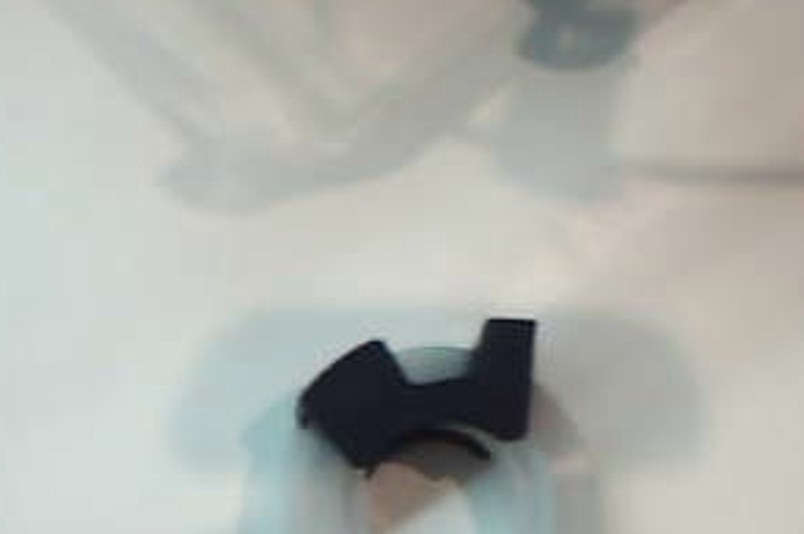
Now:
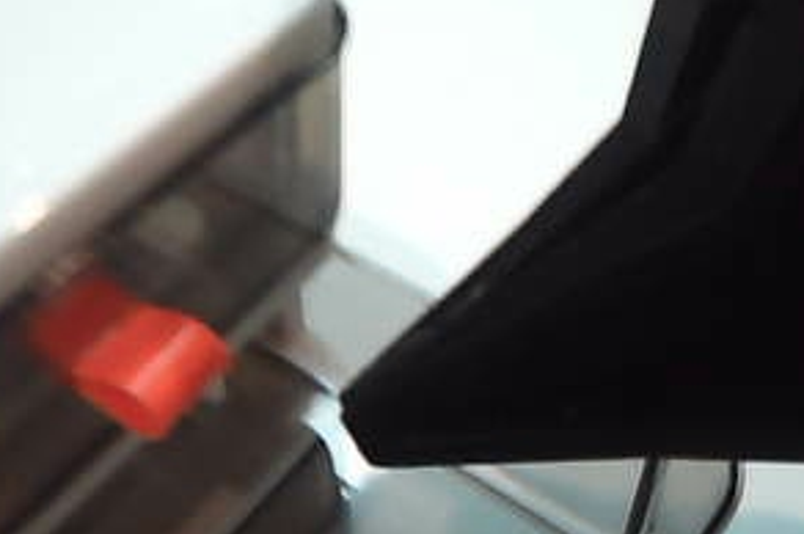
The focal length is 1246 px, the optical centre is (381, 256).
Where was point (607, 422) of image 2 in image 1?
out of view
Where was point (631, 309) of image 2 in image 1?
out of view
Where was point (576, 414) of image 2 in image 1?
out of view
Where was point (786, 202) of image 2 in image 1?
out of view
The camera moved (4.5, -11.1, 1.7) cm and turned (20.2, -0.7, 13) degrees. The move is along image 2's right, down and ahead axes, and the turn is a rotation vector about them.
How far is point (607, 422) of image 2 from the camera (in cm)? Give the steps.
Same point in image 1: out of view, so can't triangulate
Depth by eye: about 16.7 cm
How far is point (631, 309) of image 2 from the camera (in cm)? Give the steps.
Same point in image 1: out of view, so can't triangulate
Depth by eye: about 16.1 cm
